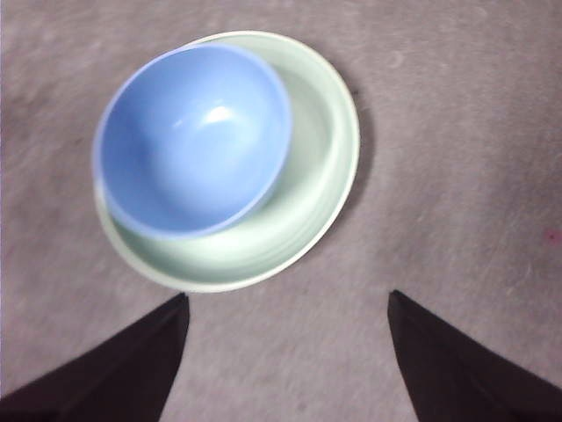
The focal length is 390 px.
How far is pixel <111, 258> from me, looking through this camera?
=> 12.4 in
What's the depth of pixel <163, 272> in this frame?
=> 11.2 in
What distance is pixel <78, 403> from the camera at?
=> 2.7 in
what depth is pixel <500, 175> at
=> 10.8 in
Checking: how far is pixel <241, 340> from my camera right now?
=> 10.9 in
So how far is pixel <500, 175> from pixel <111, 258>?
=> 11.7 in
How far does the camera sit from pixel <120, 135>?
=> 11.6 in
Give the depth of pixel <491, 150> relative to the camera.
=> 11.1 in
